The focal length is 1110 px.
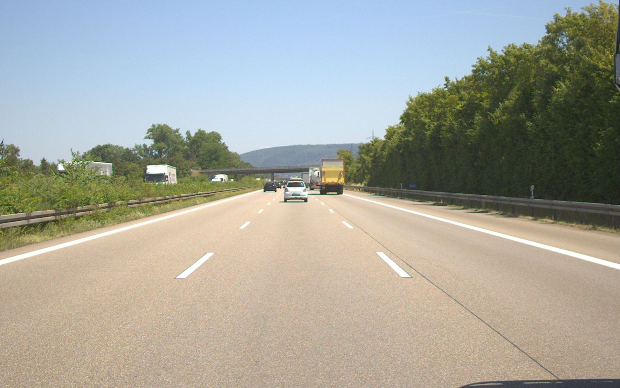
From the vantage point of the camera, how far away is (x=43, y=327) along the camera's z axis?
11.5 metres

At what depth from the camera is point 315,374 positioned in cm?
871

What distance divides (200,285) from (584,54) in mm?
35809

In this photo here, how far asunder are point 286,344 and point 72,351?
1.91 meters

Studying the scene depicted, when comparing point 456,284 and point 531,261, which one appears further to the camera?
point 531,261

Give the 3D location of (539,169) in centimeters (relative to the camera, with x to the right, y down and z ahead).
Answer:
(1212, -108, 5800)

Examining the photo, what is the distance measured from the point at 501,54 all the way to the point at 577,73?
15741 millimetres

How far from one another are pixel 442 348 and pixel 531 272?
8357 millimetres

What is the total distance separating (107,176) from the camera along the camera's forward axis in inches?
1773

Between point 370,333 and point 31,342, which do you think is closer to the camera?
point 31,342

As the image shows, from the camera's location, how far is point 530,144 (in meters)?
59.5

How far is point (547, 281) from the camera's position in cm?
1648

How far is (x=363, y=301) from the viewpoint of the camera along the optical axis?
45.4 ft

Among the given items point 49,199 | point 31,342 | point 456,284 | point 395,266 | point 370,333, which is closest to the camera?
point 31,342

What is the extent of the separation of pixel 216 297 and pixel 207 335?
3401mm

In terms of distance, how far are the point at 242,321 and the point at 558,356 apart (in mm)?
3668

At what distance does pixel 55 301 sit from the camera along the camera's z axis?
13755mm

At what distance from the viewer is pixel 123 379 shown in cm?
843

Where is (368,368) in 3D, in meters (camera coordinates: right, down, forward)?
(0.49, 1.43, 8.96)

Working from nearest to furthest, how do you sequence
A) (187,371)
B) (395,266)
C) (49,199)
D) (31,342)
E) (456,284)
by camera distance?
(187,371) < (31,342) < (456,284) < (395,266) < (49,199)

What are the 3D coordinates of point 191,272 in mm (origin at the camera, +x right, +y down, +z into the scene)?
(-1881, 1329, 17968)

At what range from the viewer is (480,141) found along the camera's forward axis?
75.8m

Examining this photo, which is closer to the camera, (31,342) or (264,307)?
(31,342)
